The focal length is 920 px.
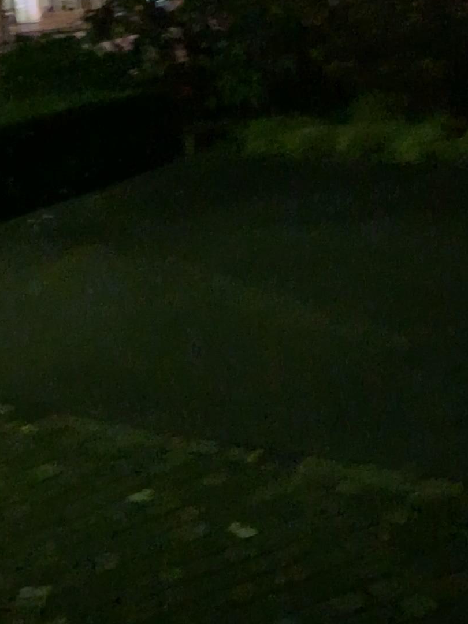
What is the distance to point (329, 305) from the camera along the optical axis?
15.3 feet

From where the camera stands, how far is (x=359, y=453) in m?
3.13

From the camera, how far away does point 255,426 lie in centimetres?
338

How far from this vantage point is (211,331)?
4416 millimetres

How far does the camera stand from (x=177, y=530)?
2749mm

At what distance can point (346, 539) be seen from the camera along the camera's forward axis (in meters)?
2.63

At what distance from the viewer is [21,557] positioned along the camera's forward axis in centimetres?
268

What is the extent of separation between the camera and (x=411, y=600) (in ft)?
7.65

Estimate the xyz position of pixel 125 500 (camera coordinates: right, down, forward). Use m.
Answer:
(-0.34, 0.59, 2.94)

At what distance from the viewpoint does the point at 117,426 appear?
137 inches
